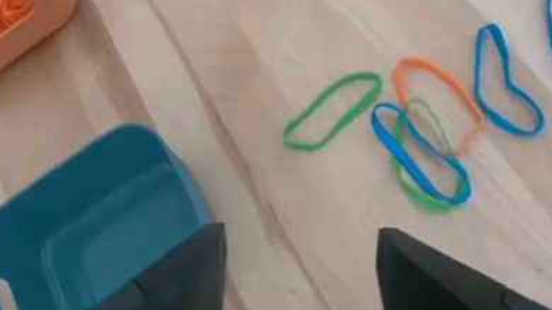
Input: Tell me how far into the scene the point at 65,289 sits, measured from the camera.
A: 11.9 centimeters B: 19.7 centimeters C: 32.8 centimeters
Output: C
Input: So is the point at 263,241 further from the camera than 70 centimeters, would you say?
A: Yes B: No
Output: B
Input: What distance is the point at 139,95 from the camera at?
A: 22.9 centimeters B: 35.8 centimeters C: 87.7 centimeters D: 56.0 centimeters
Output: B
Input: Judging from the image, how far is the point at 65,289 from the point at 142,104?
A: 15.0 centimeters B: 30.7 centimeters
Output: A
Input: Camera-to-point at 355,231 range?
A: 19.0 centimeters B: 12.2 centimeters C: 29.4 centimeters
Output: C
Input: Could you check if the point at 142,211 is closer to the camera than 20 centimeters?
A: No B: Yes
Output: A
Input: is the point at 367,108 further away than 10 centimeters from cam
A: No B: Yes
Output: B
